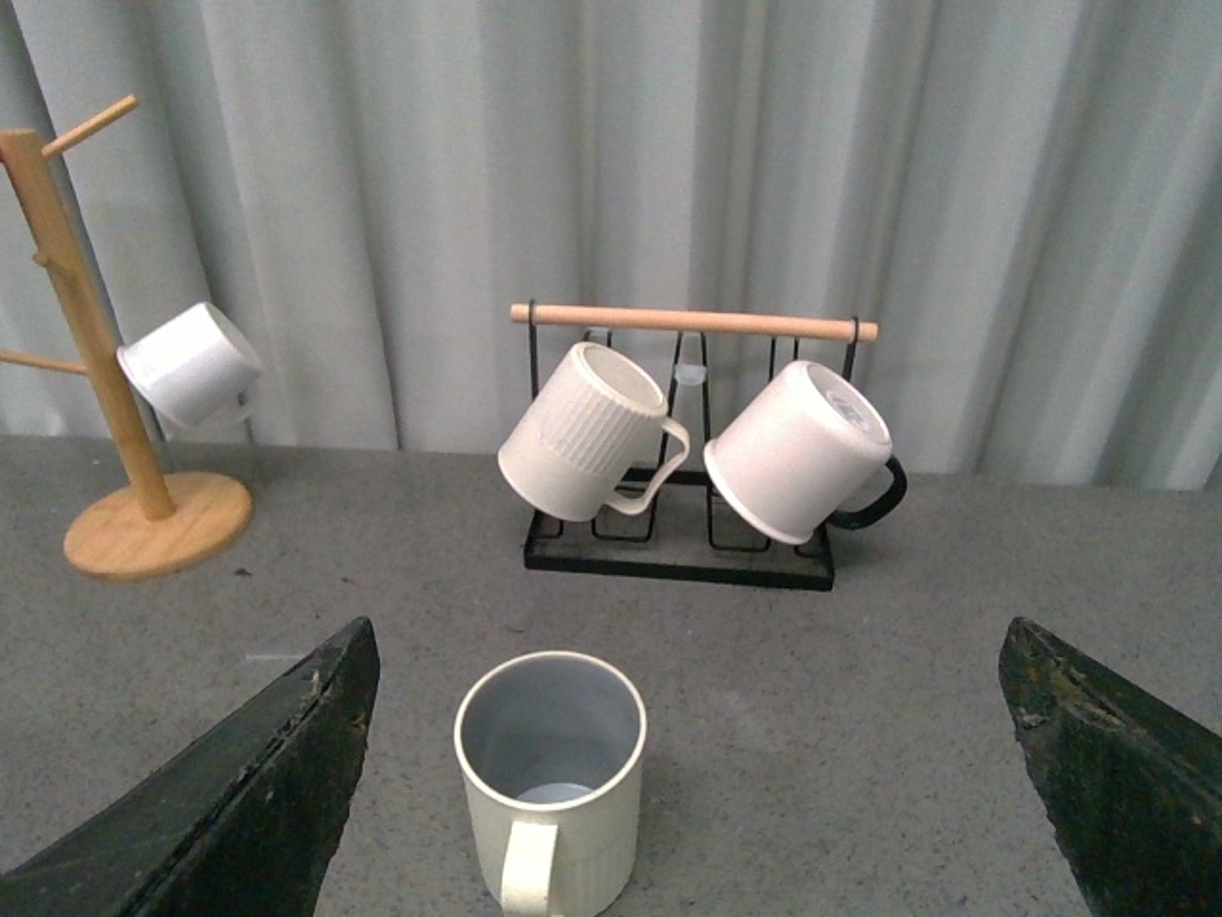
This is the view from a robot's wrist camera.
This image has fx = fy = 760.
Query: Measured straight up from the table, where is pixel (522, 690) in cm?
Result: 7.6 cm
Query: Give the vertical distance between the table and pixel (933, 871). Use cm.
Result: 0.0 cm
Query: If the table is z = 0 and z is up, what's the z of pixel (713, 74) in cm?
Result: 31.6 cm
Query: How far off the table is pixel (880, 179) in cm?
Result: 24.5 cm
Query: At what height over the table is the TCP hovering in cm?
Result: 28.2 cm
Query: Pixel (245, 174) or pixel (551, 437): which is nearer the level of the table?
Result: pixel (551, 437)
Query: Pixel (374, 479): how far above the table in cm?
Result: 0.0 cm
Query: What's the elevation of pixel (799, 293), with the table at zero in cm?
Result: 15.5 cm
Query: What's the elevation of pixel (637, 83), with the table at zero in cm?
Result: 30.9 cm
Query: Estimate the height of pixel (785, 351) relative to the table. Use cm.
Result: 14.1 cm
